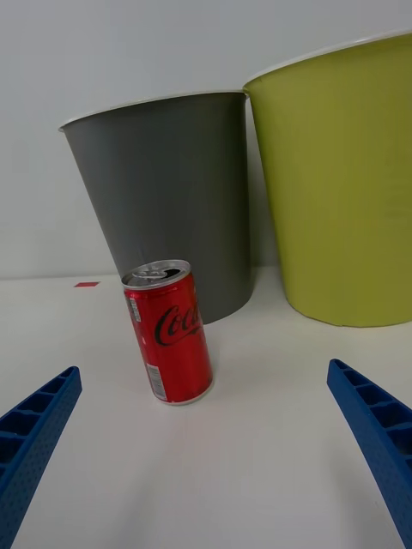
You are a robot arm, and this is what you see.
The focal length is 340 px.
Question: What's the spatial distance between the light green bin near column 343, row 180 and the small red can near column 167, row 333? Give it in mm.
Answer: Around 181 mm, point to point.

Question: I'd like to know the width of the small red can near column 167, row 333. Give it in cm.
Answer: Somewhere near 4.8 cm.

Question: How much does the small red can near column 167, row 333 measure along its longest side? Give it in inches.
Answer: Around 4.4 in long.

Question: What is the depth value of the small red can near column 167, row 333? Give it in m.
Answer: I'd estimate 0.236 m.

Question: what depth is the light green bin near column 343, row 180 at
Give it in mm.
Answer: 266 mm or so.

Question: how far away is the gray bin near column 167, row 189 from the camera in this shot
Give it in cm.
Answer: 31.2 cm, roughly.

